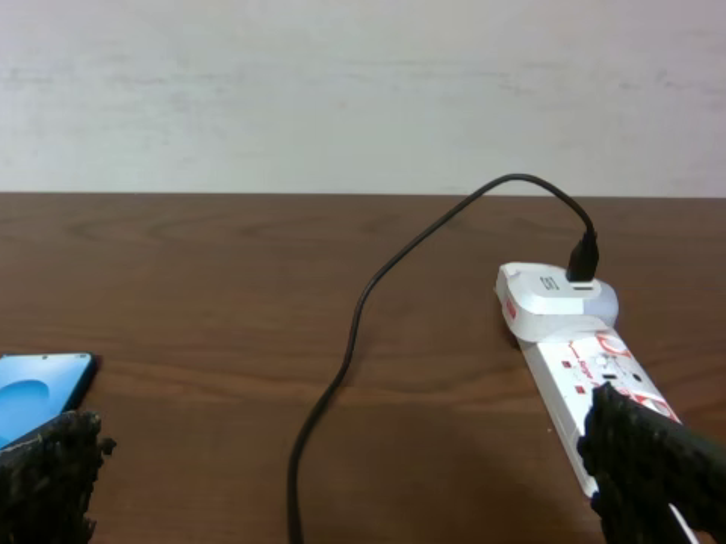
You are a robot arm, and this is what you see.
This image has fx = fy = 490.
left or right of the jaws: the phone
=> left
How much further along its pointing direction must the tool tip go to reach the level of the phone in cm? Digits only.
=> 19.4
